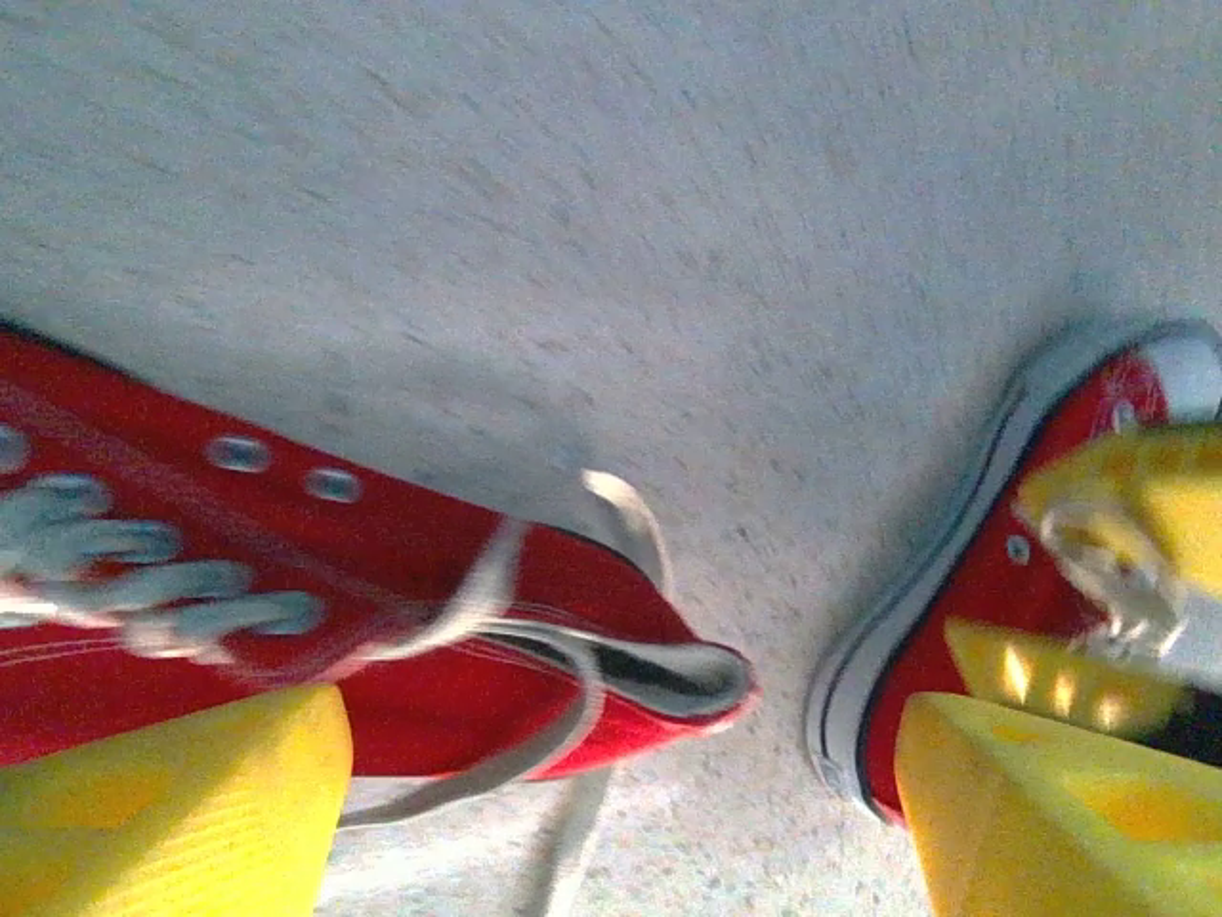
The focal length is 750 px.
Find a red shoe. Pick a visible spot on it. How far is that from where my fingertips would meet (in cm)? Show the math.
Where the fingertips would meet: at (621, 730), depth ≈ 9.3 cm
Red shoe: at (1104, 377), depth ≈ 28.9 cm
Forward = object depth - fingertip depth = 28.9 - 9.3 = 19.6 cm
Right of the fingertips ≈ 19.3 cm
Down from the fingertips ≈ -6.6 cm
Straight-line distance = √(forward² + right² + down²) = √(19.6² + 19.3² + (-6.6)²) = 28.3 cm
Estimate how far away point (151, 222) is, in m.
0.173
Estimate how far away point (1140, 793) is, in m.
0.070
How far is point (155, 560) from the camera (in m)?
0.133
